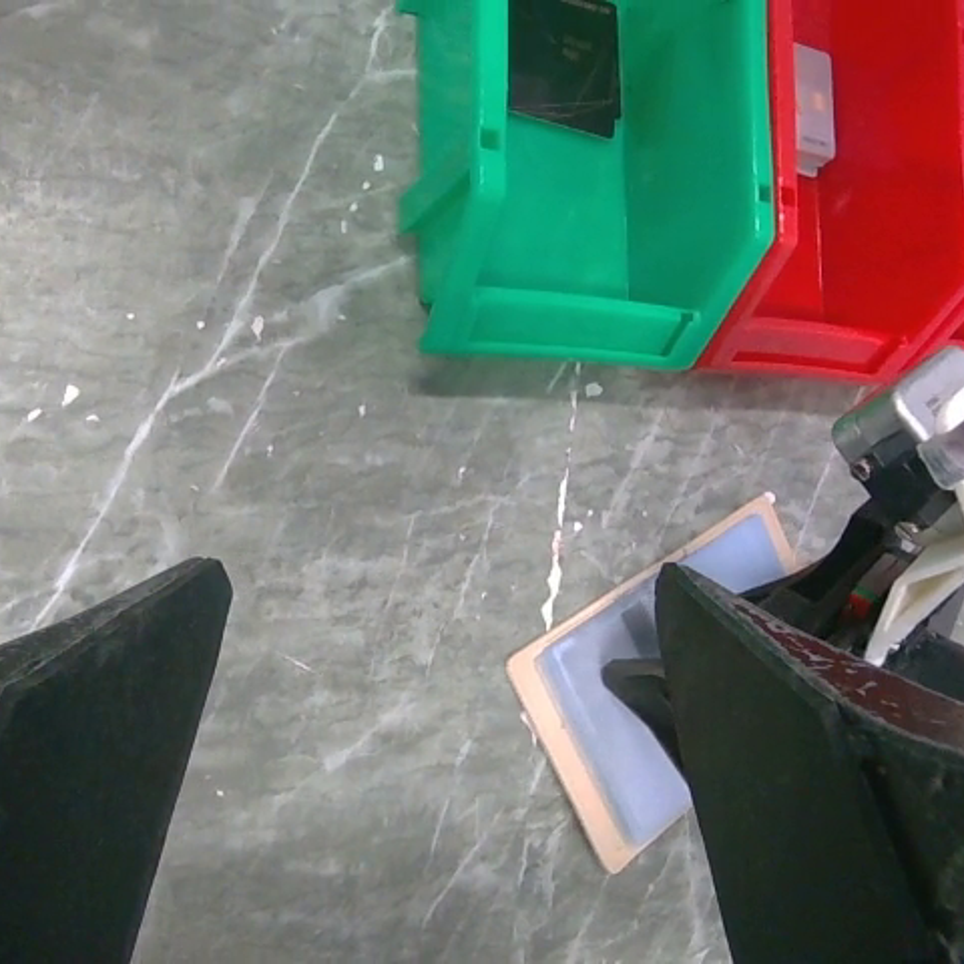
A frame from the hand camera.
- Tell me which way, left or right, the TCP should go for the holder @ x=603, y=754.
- Right.
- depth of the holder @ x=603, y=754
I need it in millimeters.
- 339 millimeters.
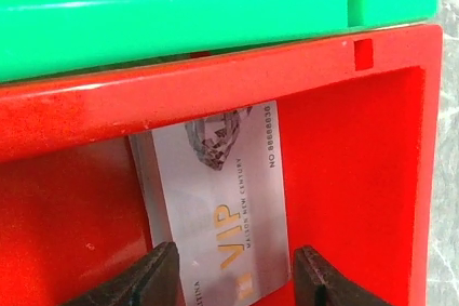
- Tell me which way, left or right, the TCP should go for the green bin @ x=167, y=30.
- Left.
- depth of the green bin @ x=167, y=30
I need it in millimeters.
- 70 millimeters.
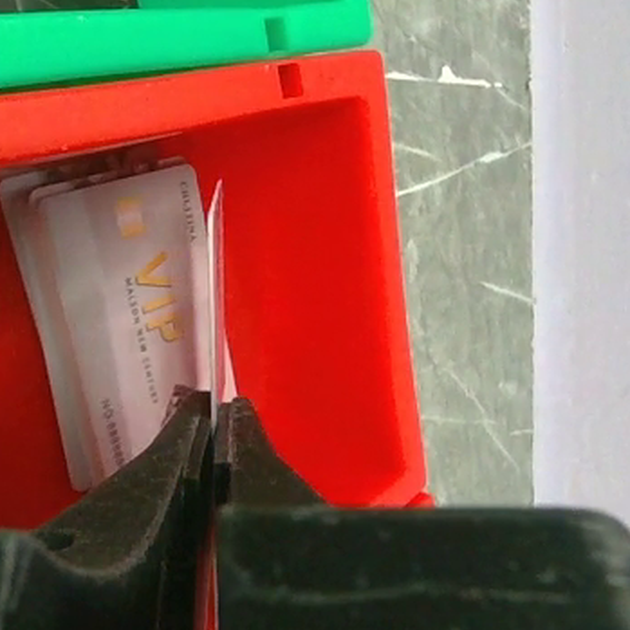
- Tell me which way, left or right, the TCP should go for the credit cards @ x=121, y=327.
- Left.
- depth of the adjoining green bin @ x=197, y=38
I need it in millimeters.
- 132 millimeters.
